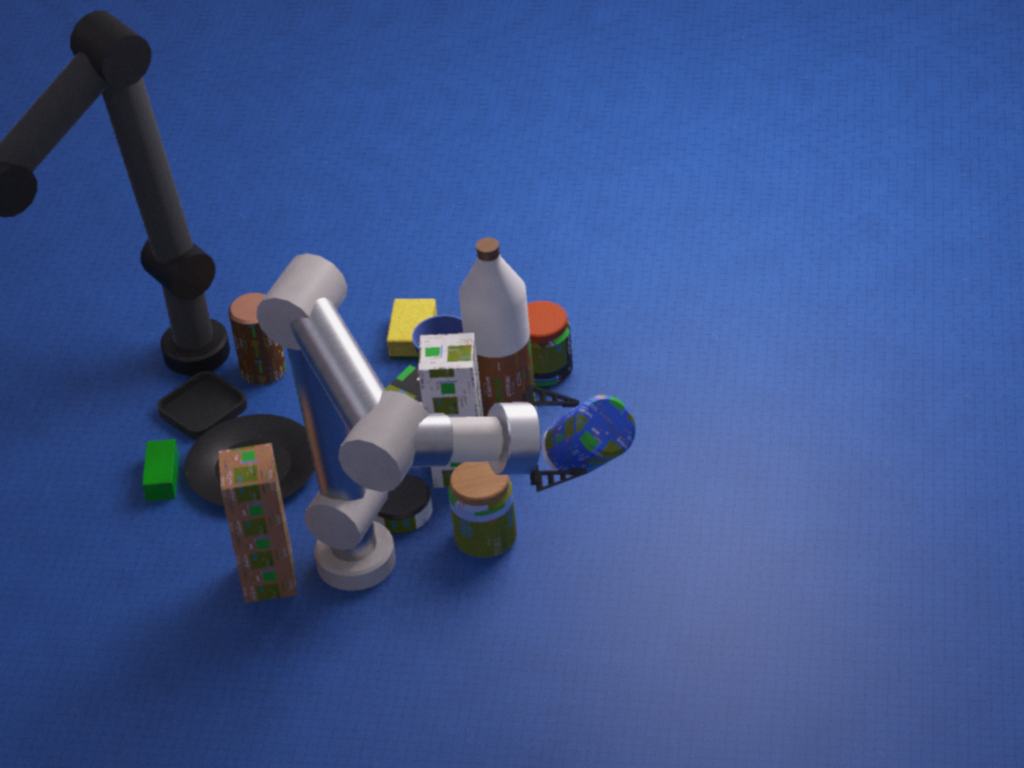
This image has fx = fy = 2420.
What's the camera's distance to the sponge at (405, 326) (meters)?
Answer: 3.44m
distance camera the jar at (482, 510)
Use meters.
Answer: 3.08m
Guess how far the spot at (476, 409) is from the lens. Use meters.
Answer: 3.15m
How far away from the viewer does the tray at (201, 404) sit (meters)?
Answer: 3.40m
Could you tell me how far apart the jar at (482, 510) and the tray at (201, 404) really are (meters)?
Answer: 0.53m
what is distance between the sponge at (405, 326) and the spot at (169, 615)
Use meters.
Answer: 0.58m
